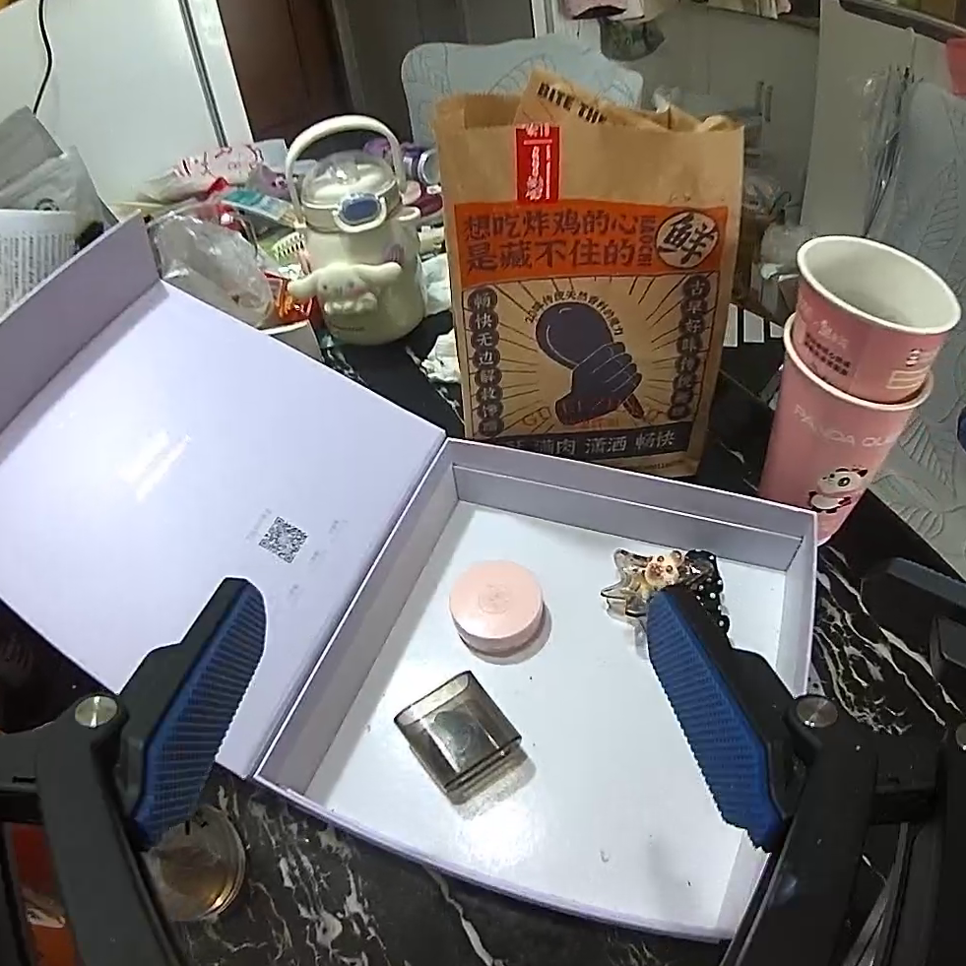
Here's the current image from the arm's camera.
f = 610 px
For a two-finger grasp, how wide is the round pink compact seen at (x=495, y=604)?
5.0cm
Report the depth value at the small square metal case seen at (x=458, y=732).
25.1cm
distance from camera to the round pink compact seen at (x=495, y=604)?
31.0cm
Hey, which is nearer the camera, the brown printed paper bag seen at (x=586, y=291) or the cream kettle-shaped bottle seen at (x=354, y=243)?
The brown printed paper bag
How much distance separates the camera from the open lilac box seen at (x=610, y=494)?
33.6cm
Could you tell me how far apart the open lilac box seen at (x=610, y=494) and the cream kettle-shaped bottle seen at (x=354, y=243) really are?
26.9cm
